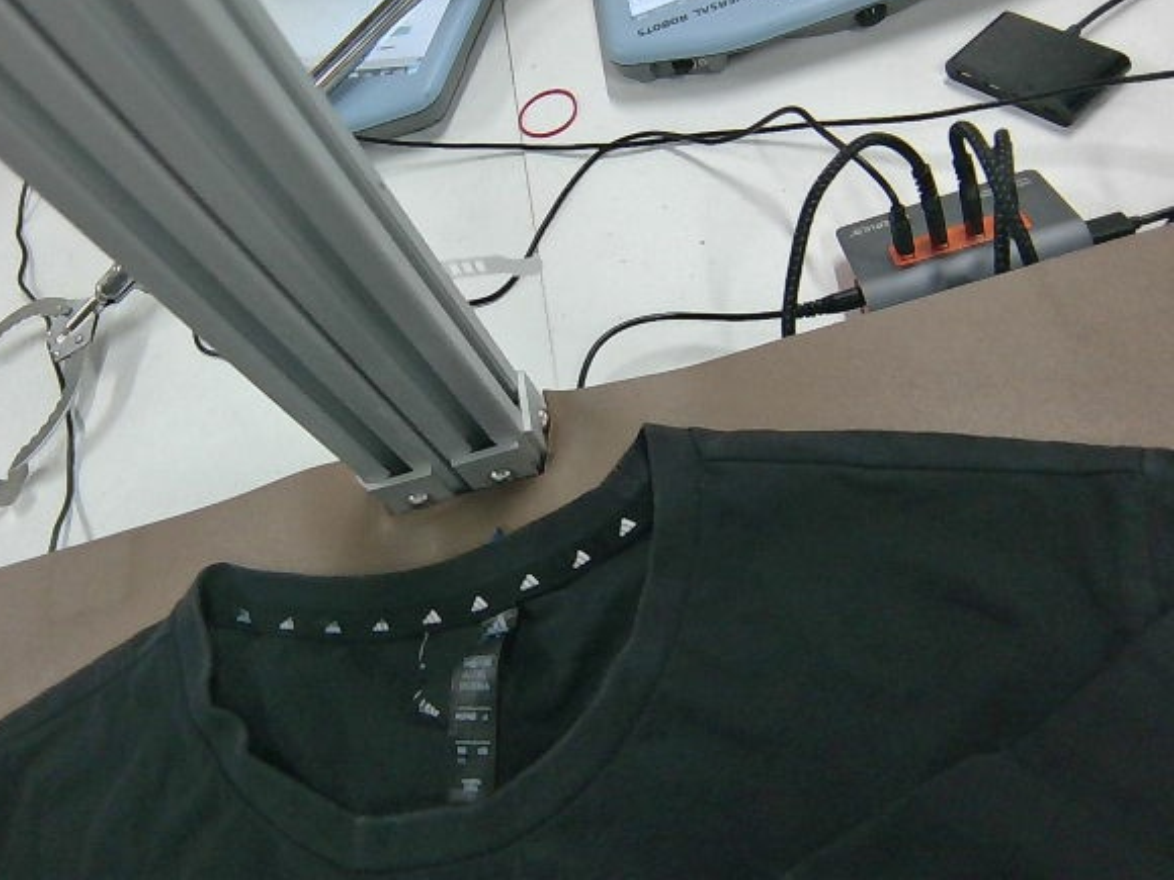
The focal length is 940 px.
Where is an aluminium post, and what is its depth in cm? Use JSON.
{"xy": [286, 251], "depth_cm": 23.3}
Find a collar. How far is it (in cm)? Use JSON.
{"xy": [486, 593], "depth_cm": 31.8}
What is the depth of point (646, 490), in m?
0.316
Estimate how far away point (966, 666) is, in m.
0.259
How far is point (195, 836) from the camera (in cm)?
31.4
